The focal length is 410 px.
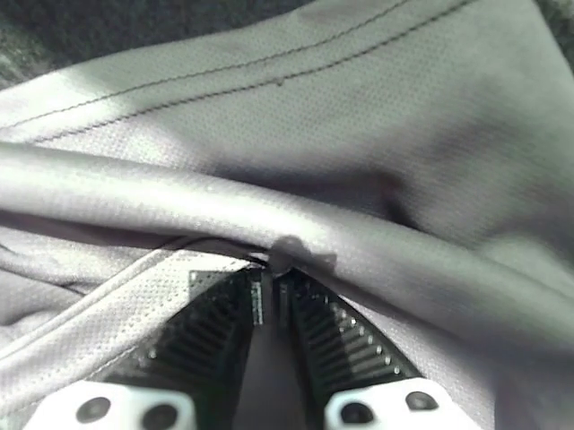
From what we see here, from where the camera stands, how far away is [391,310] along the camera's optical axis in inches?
4.66

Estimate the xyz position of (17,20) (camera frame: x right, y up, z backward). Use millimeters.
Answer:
(-83, 59, -127)

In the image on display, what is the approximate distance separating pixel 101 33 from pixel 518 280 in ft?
0.46

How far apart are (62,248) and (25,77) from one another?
57mm

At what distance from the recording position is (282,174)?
0.11 metres

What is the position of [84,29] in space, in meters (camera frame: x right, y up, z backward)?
(-0.061, 0.056, -0.127)

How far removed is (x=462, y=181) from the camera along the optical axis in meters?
0.11

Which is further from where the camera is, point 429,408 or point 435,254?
point 435,254

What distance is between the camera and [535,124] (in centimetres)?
10.5

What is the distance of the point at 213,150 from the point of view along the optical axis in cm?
10.7

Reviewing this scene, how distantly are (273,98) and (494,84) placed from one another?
0.06 metres

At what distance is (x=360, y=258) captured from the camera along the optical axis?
10.6 cm

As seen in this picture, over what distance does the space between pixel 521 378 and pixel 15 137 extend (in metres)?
0.16

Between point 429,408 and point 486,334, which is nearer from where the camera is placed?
point 429,408

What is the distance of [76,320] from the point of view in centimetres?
12.0

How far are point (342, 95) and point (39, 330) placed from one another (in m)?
0.11

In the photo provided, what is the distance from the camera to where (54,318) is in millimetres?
122

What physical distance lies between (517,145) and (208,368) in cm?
9.5

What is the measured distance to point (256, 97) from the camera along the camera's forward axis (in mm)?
105

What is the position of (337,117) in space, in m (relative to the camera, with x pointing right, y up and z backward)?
(0.014, 0.024, -0.104)
